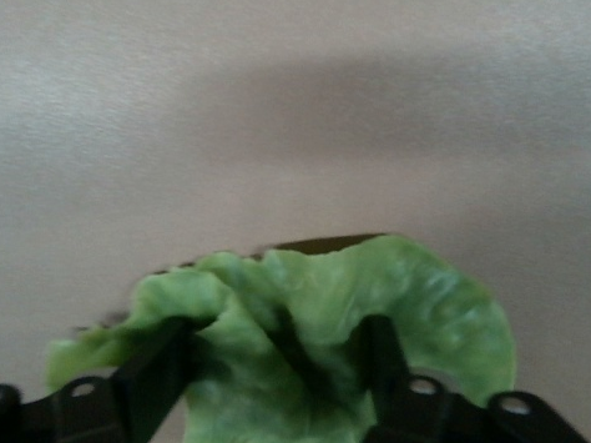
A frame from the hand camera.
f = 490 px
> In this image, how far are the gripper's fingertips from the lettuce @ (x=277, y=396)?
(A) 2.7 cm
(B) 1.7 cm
A
